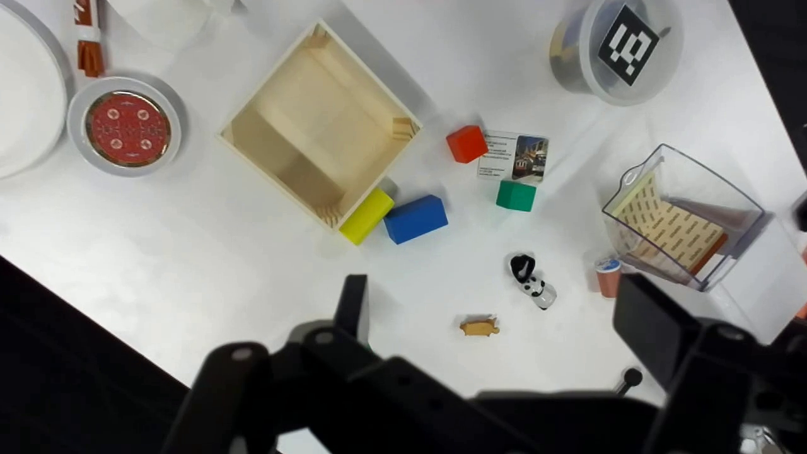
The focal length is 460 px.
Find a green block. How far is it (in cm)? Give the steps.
Location: (517, 194)
Edge pixels: (498, 192), (533, 200)
Apparent size = sqrt((533 - 498)^2 + (200 - 192)^2) = 36 px
True size ≈ 4.0 cm
Distance from the camera = focal length * true size / apparent size = 460 * 4.0 / 36 = 51.1 cm
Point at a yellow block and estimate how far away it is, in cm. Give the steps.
Location: (374, 209)
Edge pixels: (347, 238), (386, 194)
Apparent size = sqrt((386 - 347)^2 + (238 - 194)^2) = 59 px
True size ≈ 5.9 cm
Distance from the camera = focal length * true size / apparent size = 460 * 5.9 / 59 = 46.0 cm
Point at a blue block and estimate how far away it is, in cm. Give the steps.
Location: (416, 218)
Edge pixels: (387, 229), (443, 207)
Apparent size = sqrt((443 - 387)^2 + (229 - 207)^2) = 60 px
True size ≈ 6.2 cm
Distance from the camera = focal length * true size / apparent size = 460 * 6.2 / 60 = 47.5 cm
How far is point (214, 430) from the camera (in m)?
0.08
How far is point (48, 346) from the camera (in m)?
1.09
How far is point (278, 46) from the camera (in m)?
0.43
